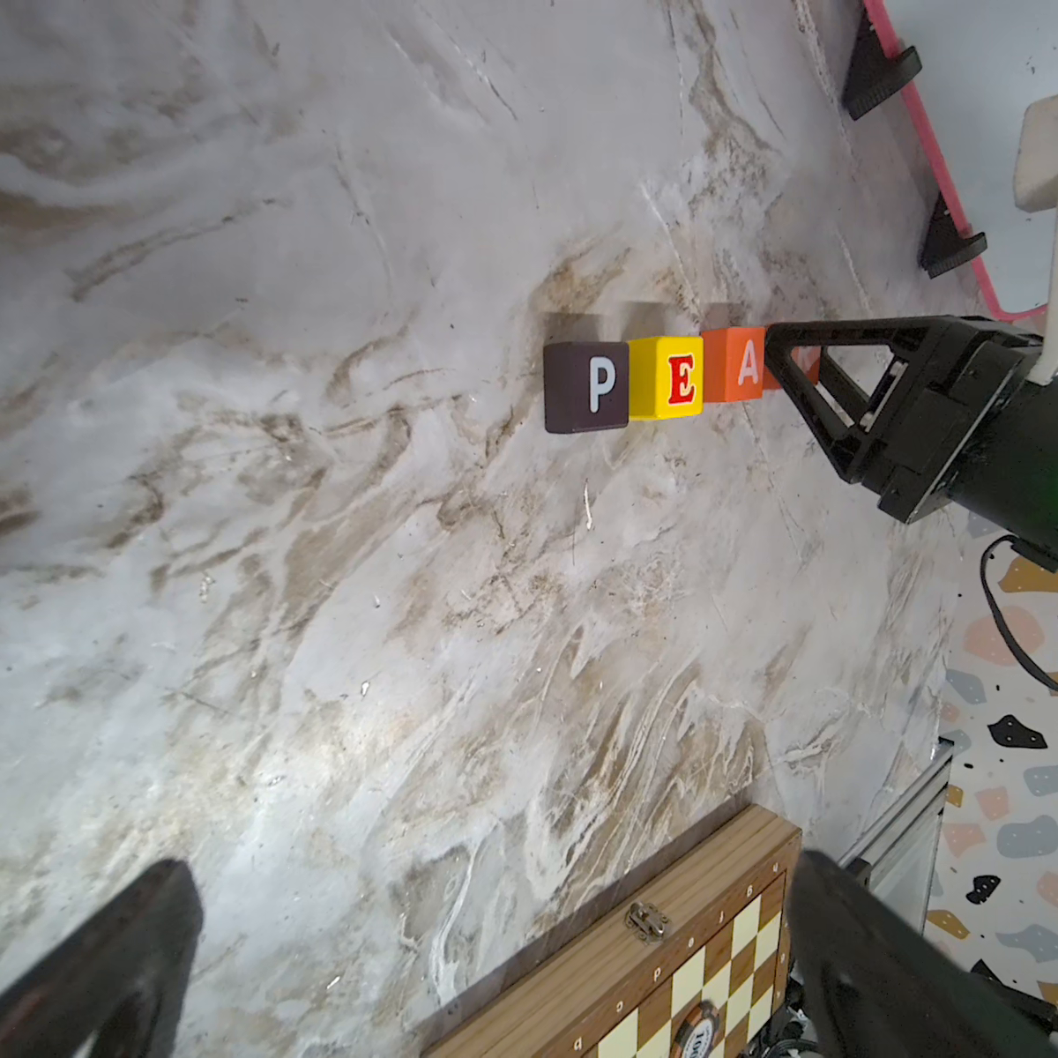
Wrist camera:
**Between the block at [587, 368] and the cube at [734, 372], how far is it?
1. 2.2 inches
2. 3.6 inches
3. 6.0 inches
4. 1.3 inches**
2

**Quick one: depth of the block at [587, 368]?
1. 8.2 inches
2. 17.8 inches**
1

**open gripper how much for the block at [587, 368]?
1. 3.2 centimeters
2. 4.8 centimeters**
1

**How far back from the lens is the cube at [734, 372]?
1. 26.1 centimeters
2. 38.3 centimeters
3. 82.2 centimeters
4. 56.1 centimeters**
1

